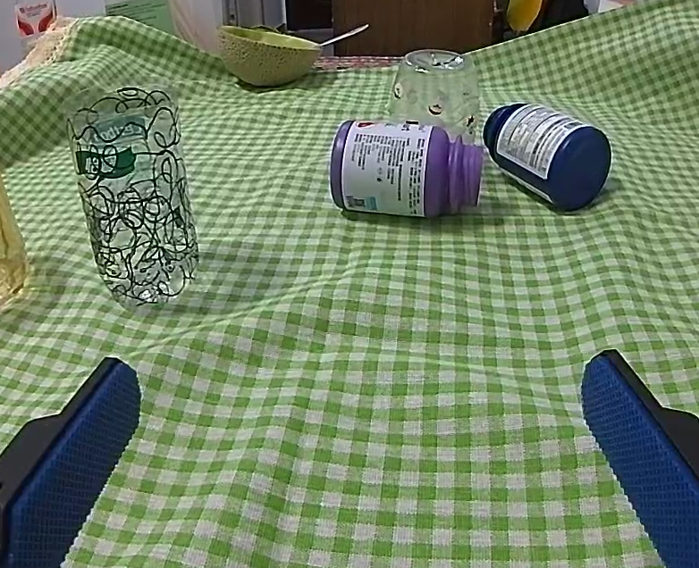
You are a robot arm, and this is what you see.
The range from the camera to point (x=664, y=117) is 0.508 metres.
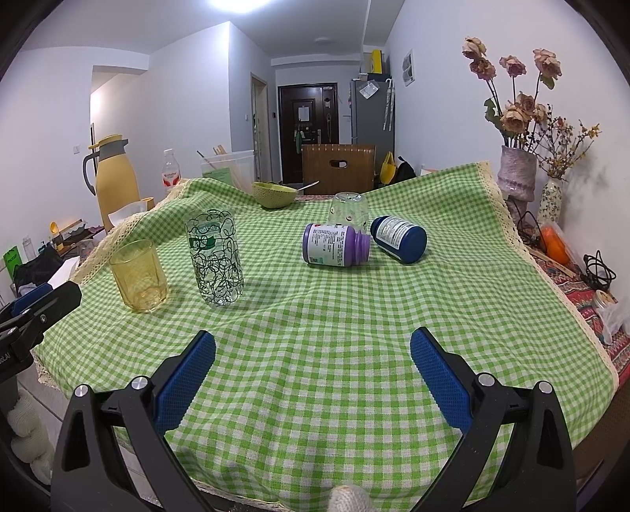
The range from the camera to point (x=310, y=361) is 0.219 metres.
